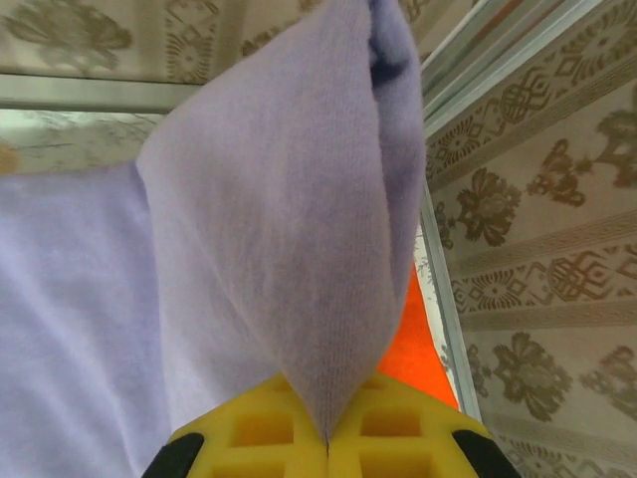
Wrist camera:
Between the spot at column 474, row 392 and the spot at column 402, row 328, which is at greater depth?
The spot at column 474, row 392.
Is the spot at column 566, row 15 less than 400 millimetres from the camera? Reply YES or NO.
YES.
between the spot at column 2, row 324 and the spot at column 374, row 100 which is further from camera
The spot at column 2, row 324.
